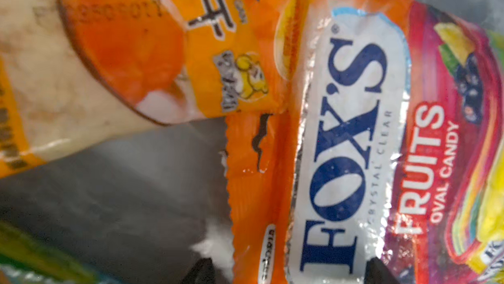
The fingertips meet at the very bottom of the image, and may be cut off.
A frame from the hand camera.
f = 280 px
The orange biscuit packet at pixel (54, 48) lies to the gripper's left.
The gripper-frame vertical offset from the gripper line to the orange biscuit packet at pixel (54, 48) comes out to 7.2 centimeters up.
